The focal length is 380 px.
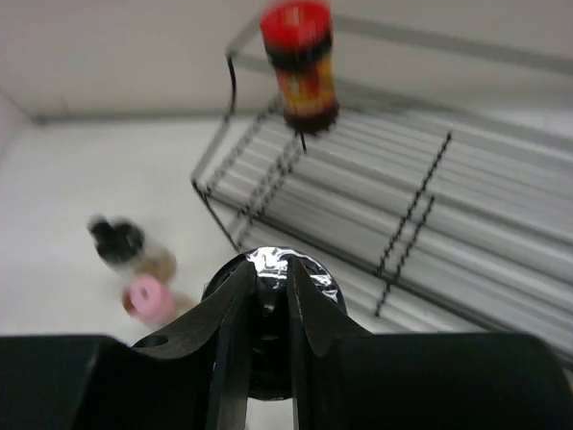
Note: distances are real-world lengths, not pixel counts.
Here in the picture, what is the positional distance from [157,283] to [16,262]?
35.6cm

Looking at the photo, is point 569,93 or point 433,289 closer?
point 433,289

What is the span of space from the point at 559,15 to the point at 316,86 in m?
0.360

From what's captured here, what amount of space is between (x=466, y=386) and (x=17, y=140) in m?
0.965

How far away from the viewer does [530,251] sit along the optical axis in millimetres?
471

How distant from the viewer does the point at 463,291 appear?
0.463 meters

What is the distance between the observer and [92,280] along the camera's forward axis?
0.572m

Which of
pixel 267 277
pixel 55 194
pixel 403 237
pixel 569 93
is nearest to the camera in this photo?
pixel 267 277

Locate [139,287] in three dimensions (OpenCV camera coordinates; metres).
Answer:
(-0.166, 0.082, 0.429)

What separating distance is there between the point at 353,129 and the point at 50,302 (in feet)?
1.785

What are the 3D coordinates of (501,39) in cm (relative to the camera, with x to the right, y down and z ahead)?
(29.6, -24.1, 52.1)

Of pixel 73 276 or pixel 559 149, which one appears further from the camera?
pixel 73 276

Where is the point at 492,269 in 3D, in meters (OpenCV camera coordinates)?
(0.257, 0.068, 0.470)

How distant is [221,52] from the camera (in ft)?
1.963

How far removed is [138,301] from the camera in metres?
0.419

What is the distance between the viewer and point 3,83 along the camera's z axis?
726mm

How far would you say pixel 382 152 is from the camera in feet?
1.945

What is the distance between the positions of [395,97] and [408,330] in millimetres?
379

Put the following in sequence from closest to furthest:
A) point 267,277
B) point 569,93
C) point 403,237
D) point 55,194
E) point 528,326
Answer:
1. point 267,277
2. point 528,326
3. point 403,237
4. point 569,93
5. point 55,194

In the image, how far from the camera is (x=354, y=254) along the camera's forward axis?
0.516 metres

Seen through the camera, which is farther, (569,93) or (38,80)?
(38,80)

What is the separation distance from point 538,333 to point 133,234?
1.604ft

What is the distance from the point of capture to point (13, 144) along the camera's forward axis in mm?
781
